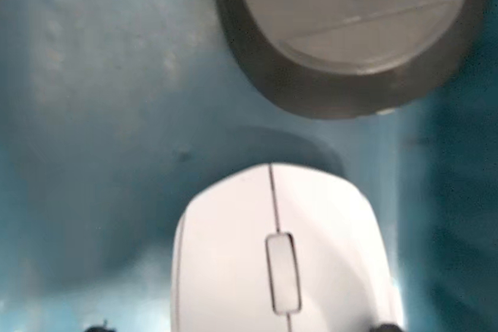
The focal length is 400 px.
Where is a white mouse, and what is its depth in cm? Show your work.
Position in the image: (281, 269)
Edges: (171, 320), (401, 320)
Size in the image = 401 − 171 = 230 px
Actual size ≈ 5.3 cm
Distance from the camera = focal length × actual size ÷ size in the image = 400 × 5.3 ÷ 230 = 9.2 cm
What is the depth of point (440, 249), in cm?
11.0
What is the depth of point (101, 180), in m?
0.114
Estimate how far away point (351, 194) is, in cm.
9.8
